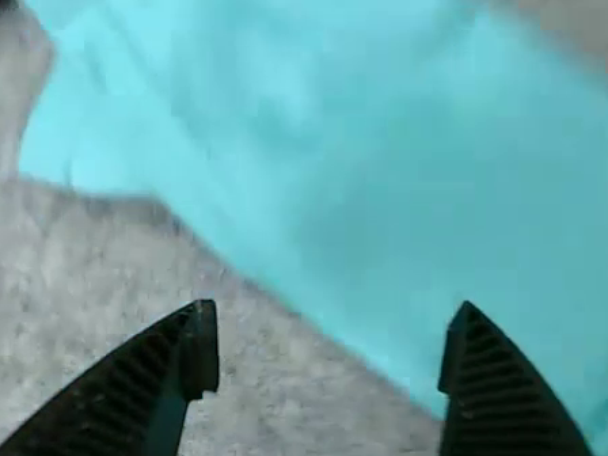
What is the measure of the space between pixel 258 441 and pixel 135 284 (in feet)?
0.216

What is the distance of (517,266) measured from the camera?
0.659ft

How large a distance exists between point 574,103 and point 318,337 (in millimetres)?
104

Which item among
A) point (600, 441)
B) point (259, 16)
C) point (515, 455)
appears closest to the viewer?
point (515, 455)

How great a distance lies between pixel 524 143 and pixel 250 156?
0.083 m

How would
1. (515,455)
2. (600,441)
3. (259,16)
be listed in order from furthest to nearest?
(600,441) > (259,16) > (515,455)

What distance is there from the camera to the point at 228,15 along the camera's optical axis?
0.178 meters

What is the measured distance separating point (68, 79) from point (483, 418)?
0.144m

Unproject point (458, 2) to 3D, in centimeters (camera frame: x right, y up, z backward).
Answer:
(4.4, 6.6, -18.5)

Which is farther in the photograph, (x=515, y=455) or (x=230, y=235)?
(x=230, y=235)

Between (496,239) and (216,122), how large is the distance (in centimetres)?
9.3

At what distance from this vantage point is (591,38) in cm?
19.1

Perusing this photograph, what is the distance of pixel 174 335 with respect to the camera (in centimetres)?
11.2

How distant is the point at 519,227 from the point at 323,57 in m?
0.080

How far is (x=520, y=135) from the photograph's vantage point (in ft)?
0.635

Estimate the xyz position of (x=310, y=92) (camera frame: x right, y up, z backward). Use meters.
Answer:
(0.002, 0.040, -0.185)

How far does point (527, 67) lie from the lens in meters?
0.190

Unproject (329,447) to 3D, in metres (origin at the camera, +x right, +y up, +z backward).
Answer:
(0.008, -0.072, -0.206)

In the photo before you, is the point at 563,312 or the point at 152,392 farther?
the point at 563,312

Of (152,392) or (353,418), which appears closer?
(152,392)

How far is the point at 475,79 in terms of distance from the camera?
0.189 meters

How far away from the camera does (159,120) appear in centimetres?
18.1

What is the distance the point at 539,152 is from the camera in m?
0.195
